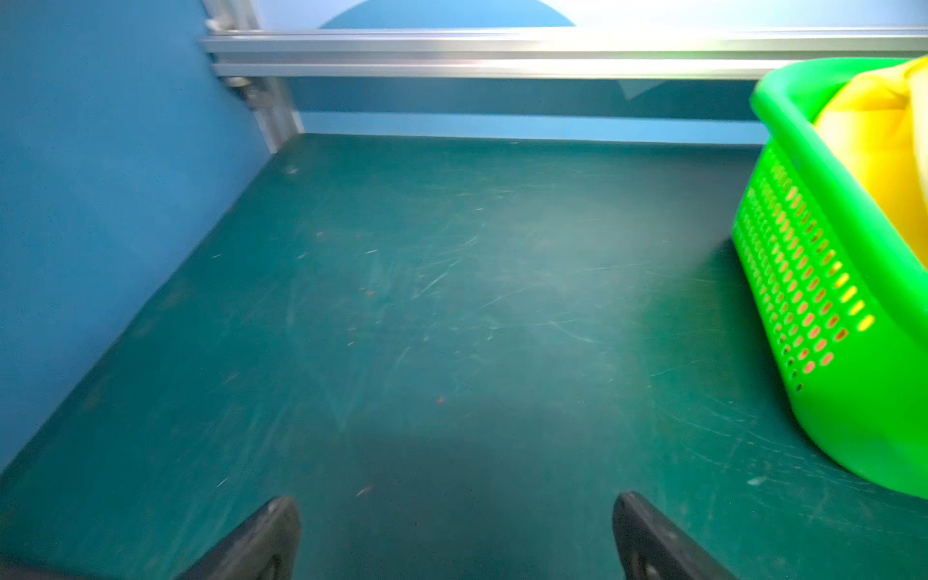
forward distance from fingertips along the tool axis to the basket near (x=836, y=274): 7.8 cm
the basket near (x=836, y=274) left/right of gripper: right
